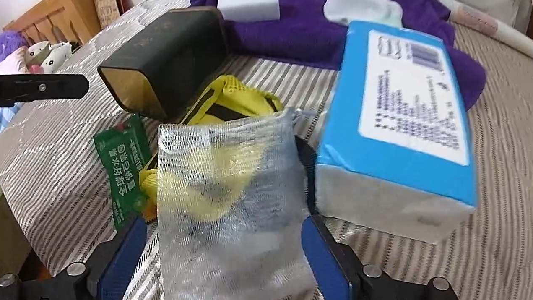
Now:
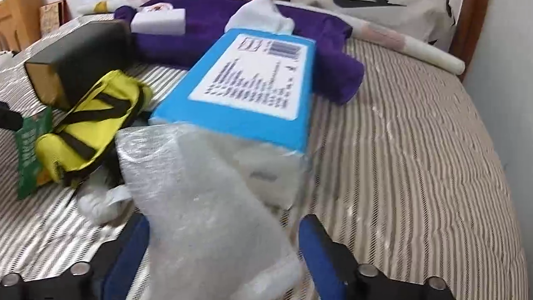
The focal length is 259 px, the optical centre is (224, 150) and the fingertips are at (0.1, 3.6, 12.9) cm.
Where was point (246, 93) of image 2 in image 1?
[417, 127]
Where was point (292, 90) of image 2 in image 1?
[456, 120]
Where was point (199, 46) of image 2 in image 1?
[306, 34]
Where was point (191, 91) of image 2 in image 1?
[358, 122]
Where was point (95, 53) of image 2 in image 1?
[186, 50]
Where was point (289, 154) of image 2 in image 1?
[466, 208]
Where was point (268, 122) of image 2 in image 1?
[447, 170]
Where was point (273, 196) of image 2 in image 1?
[426, 235]
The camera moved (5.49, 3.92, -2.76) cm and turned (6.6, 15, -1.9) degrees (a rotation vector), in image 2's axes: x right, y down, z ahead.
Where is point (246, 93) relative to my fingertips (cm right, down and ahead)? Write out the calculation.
Match in image 1: (417, 127)
Lens distortion: too large to triangulate
Estimated depth ≈ 15.5 cm
Right of the camera = (x - centre x) × depth / focal length = (246 - 224) × 15.5 / 259 = 1.3 cm
Down from the camera = (y - centre y) × depth / focal length = (93 - 150) × 15.5 / 259 = -3.4 cm
From the fingertips = (right, down, depth) - fingertips = (1.3, -3.4, 15.5) - (0.1, 3.6, 12.9) = (1.2, -7.0, 2.6) cm
Between the fingers? no
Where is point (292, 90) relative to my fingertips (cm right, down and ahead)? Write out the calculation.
Match in image 1: (456, 120)
Lens distortion: noticeable, but triangulation still works here
Without the rotation = (456, 120) rotated by (-6.6, -15, 1.9) degrees = (355, 158)
Shift in y = 158 - 90 = 68 px
Pixels from centre = 158 - 150 = 8 px
Depth = (focal length × move down - pixels from centre × move ahead) / shift = (259 × 3.92 - 8 × (-2.76)) / 68 = (1015.28 - (-22.08)) / 68 = 1037.36 / 68 = 15.3 cm
Right of the camera ≈ 4.2 cm
Down from the camera ≈ -3.7 cm
From the fingertips = (right, down, depth) - fingertips = (4.2, -3.7, 15.3) - (0.1, 3.6, 12.9) = (4.1, -7.3, 2.4) cm
Between the fingers? no
